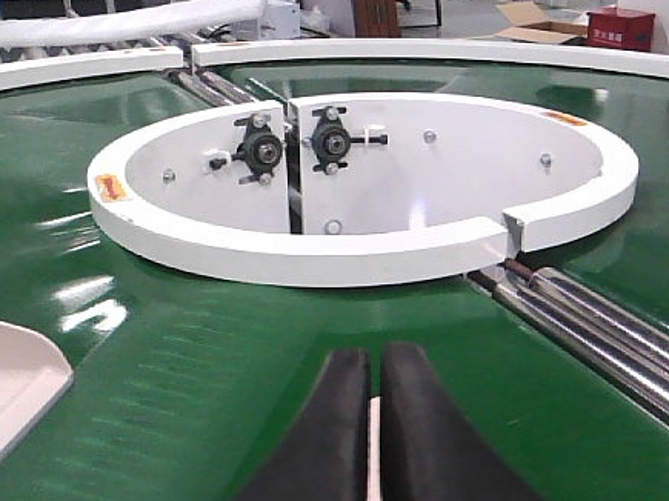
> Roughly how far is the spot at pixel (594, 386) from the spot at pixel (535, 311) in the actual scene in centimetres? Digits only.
10.9
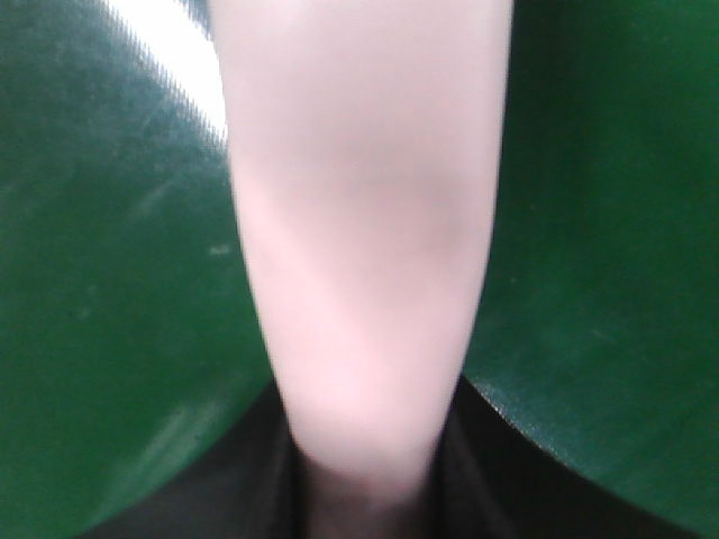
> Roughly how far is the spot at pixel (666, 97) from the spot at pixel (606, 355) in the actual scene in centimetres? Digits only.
6.4
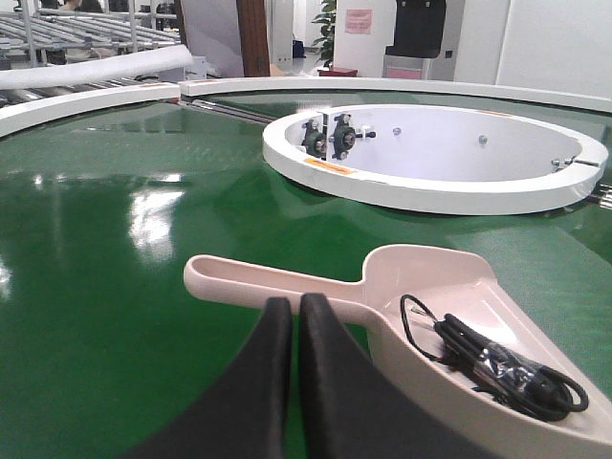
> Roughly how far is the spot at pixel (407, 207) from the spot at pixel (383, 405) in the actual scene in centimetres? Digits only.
56.1
